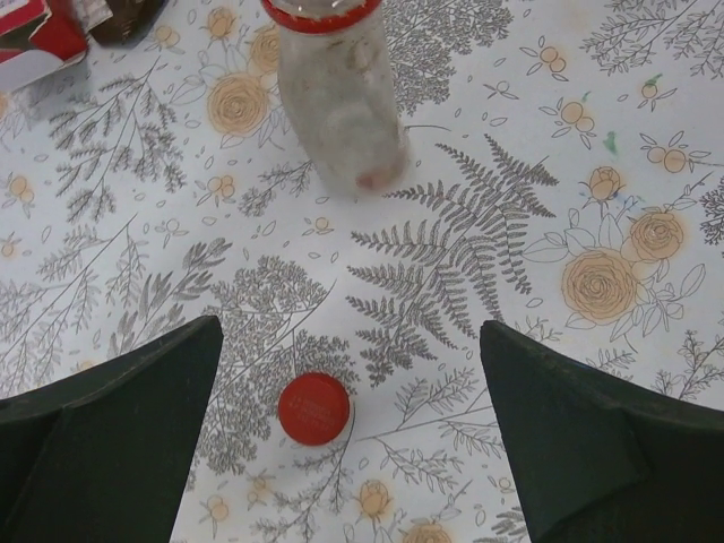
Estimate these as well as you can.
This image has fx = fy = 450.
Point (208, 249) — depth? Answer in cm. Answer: 27.2 cm
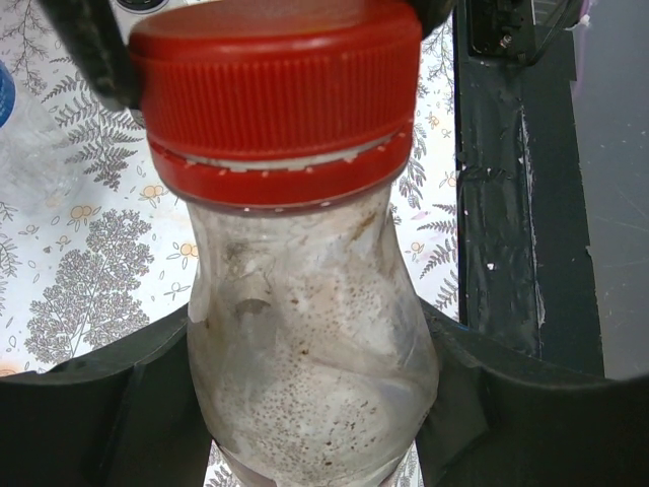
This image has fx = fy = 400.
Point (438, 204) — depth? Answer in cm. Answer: 35.7 cm
